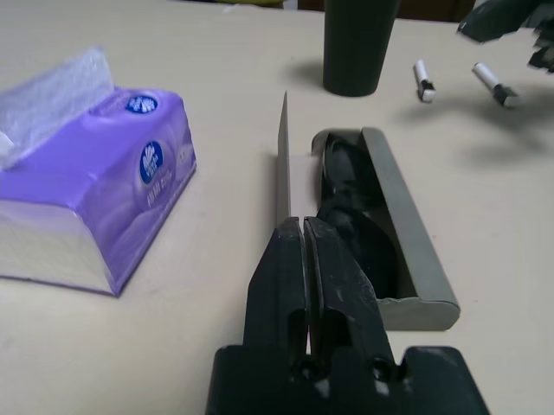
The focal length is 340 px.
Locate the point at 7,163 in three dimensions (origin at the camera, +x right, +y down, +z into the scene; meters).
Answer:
(-0.125, -0.020, 0.155)

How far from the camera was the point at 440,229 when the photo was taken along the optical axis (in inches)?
8.46

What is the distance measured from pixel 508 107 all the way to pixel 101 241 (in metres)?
0.386

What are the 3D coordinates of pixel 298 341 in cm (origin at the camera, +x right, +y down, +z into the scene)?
(0.5, 3.1, 7.9)

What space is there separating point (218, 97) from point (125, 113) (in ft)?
0.596

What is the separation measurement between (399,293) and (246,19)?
2.000 ft

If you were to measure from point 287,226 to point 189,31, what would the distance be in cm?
55.9

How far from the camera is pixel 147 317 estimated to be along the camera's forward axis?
0.562 ft

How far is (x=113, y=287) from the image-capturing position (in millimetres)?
174

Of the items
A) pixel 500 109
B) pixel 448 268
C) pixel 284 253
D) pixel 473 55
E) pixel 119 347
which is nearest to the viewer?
pixel 284 253

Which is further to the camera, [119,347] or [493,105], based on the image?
[493,105]

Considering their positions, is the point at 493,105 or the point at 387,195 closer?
the point at 387,195

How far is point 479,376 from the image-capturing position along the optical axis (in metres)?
0.148

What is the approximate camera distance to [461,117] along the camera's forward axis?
328 millimetres

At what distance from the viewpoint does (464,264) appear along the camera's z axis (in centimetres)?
19.4

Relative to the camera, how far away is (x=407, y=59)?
45.4 centimetres

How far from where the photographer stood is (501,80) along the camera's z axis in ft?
1.297

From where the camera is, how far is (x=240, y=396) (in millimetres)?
55

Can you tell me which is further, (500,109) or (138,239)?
(500,109)

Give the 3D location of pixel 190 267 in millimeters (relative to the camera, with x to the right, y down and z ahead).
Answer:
(-50, 34, 195)

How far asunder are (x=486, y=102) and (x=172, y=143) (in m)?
0.323

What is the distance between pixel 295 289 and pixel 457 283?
0.138 metres

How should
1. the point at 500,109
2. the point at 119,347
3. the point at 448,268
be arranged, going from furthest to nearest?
the point at 500,109, the point at 448,268, the point at 119,347
